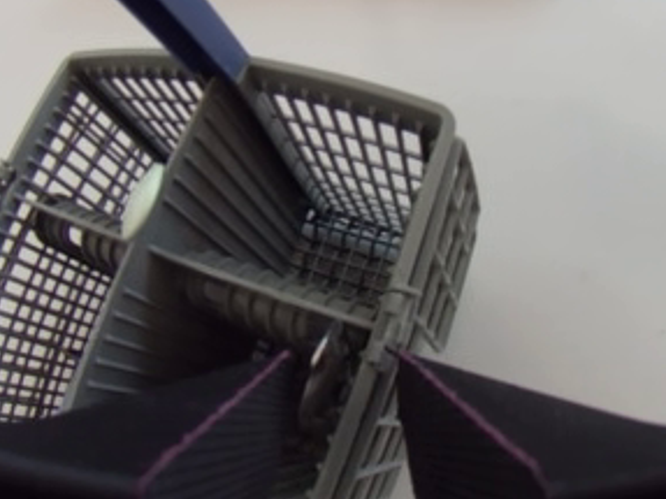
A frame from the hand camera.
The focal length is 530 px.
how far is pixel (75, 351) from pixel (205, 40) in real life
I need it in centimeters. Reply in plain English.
Estimated: 15.5 cm.
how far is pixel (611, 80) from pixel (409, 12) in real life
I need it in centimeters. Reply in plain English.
Estimated: 12.5 cm.
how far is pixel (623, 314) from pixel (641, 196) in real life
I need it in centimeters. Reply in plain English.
Estimated: 6.1 cm.
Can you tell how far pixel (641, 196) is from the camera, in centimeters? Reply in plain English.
Close to 22.6 cm.
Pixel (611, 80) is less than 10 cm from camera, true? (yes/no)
no
